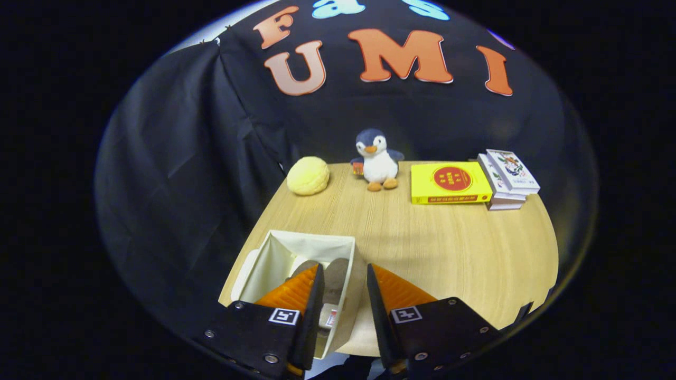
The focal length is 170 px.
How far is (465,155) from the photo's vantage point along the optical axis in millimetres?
623

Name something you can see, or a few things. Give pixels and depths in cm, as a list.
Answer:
- penguin plush (376, 161): 54.9 cm
- round wooden table (439, 253): 37.1 cm
- yellow bun-shaped plush (308, 174): 59.0 cm
- white fabric storage box (311, 238): 31.0 cm
- yellow book (449, 183): 46.9 cm

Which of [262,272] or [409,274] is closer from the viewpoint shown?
[262,272]

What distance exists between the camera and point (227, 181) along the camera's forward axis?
0.780m

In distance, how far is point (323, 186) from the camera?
25.09 inches

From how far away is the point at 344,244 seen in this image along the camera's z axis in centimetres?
30.2

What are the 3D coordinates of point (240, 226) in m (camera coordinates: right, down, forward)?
(-0.593, 0.194, 0.855)

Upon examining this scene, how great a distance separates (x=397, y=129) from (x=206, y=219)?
1.012 metres

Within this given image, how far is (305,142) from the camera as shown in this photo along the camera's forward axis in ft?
2.914

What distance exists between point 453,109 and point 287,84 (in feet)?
2.446

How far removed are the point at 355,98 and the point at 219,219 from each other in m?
0.926

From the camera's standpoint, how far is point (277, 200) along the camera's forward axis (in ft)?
2.223

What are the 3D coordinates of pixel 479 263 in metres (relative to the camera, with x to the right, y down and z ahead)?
(0.346, 0.193, 0.309)

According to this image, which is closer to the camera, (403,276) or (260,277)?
(260,277)

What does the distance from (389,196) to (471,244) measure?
0.313 meters

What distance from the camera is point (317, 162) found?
61.8 cm

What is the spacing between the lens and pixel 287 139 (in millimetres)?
914

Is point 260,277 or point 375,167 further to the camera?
point 375,167
